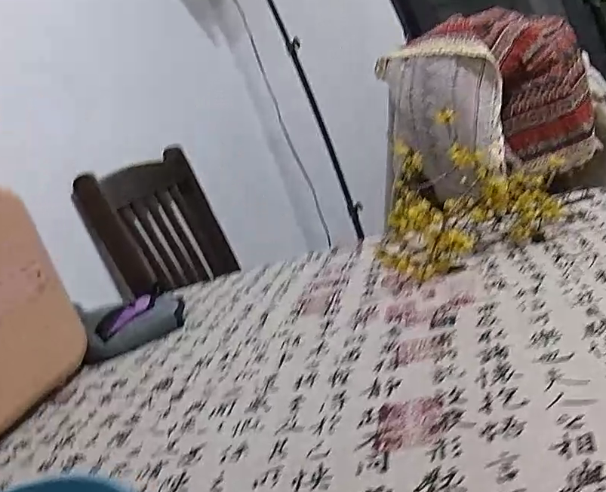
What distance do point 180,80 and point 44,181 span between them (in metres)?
0.752

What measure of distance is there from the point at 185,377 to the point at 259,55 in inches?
62.28

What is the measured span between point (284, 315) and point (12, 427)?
310mm

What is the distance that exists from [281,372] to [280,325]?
0.115 metres

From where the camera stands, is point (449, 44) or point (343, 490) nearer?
point (343, 490)

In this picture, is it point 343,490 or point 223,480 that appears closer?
point 343,490

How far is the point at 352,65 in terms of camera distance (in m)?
1.901

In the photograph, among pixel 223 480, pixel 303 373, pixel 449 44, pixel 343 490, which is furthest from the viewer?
pixel 449 44

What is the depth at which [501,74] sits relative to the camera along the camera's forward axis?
3.501 ft

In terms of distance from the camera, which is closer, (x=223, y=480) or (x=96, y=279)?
(x=223, y=480)

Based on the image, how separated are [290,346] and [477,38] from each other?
0.902 m

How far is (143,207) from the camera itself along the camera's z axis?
1121 millimetres

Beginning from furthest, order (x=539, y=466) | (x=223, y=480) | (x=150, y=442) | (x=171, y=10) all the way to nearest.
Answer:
(x=171, y=10), (x=150, y=442), (x=223, y=480), (x=539, y=466)

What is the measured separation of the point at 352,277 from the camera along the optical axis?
62.7 centimetres

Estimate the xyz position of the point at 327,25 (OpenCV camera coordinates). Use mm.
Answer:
(107, -783, 1868)

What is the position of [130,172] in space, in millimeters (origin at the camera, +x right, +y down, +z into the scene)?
(-344, -161, 1113)

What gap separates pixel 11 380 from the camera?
501 millimetres

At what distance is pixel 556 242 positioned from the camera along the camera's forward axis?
53.3 cm

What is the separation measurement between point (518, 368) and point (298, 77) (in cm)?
166.9

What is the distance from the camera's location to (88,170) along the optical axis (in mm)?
1032

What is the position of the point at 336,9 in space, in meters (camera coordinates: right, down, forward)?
(0.139, -0.850, 1.871)

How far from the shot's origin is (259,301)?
0.653 metres

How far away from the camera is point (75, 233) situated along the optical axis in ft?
3.088
